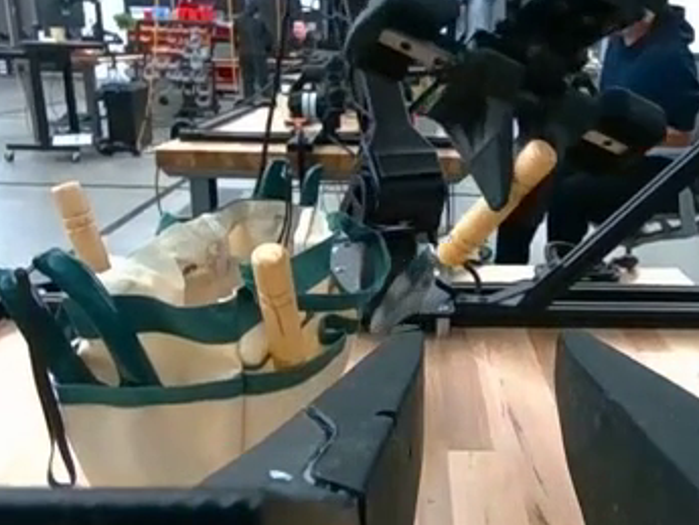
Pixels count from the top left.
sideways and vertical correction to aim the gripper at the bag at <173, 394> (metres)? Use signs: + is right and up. (-0.135, -0.109)
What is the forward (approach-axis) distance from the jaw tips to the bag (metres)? 0.168
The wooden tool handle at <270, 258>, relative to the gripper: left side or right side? left
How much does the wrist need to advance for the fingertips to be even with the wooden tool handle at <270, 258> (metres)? 0.181
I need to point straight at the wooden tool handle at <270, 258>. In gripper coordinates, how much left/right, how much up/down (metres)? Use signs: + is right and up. (-0.087, -0.046)
